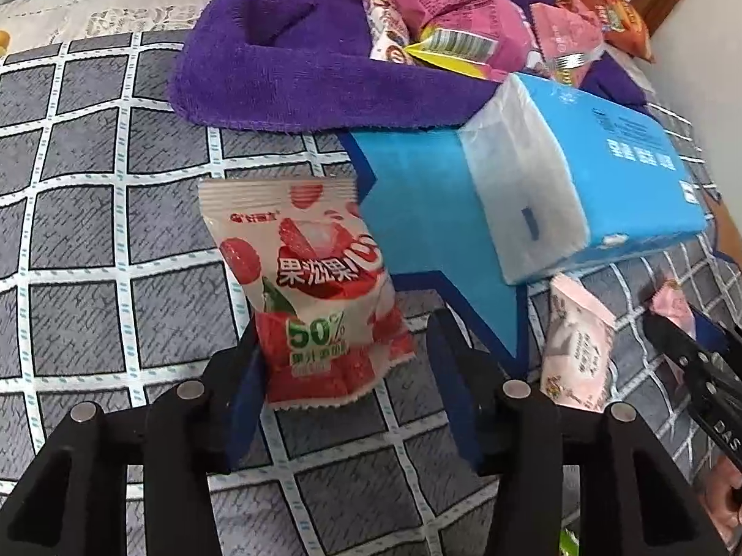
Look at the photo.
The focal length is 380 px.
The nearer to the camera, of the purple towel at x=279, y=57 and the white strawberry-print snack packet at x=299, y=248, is the white strawberry-print snack packet.
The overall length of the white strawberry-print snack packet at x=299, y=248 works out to 7 cm.
